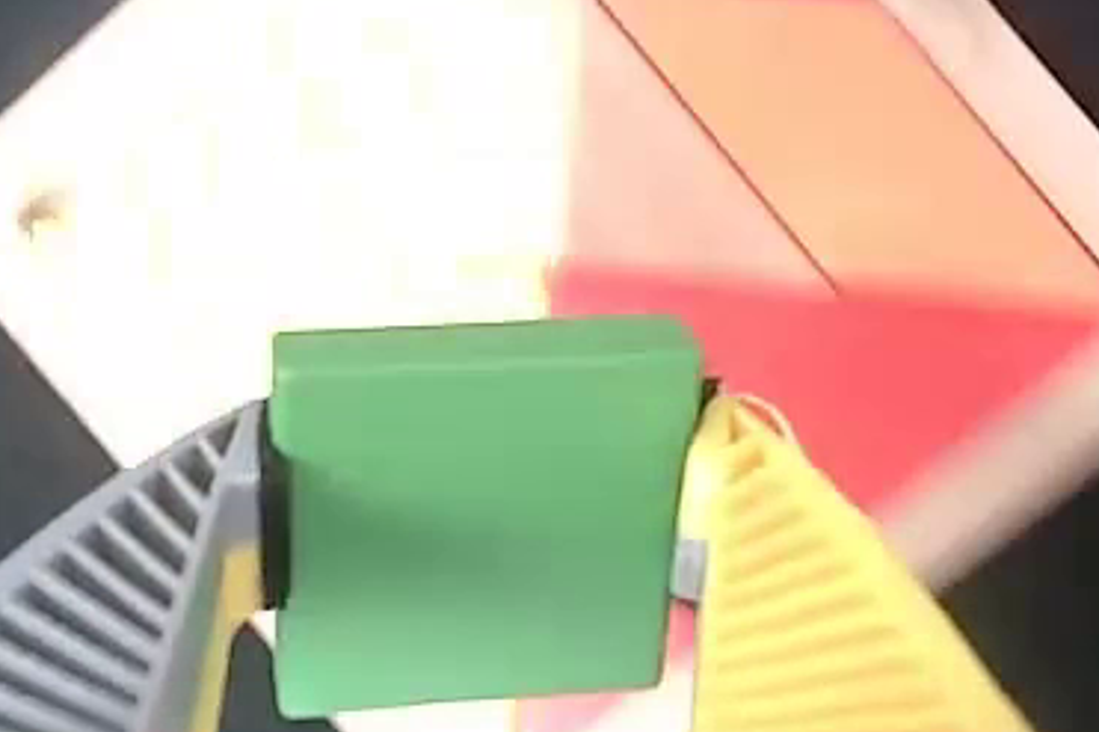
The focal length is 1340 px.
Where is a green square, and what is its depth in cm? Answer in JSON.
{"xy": [484, 469], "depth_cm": 11.9}
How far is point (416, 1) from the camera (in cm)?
17.3
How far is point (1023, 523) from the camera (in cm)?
17.1
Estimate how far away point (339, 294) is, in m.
0.17
